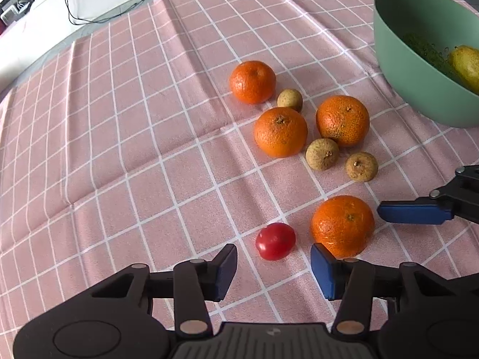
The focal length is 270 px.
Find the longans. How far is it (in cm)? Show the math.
Position in the image: (289, 99)
Opposite edges: (278, 95), (303, 102)
Apparent size = sqrt((303 - 278)^2 + (102 - 95)^2) = 26 px
Actual size: about 2.3 cm
Distance from the camera = focal length * actual size / apparent size = 270 * 2.3 / 26 = 23.9 cm
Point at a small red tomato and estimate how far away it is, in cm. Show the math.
Position in the image: (275, 241)
Opposite edges: (257, 250), (294, 232)
Apparent size = sqrt((294 - 257)^2 + (250 - 232)^2) = 41 px
Actual size: about 3.0 cm
Distance from the camera = focal length * actual size / apparent size = 270 * 3.0 / 41 = 19.8 cm
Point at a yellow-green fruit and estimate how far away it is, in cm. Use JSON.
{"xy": [474, 70], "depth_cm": 21.0}
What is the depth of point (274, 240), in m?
0.183
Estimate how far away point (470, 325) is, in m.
0.047
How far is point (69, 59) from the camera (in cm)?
30.7
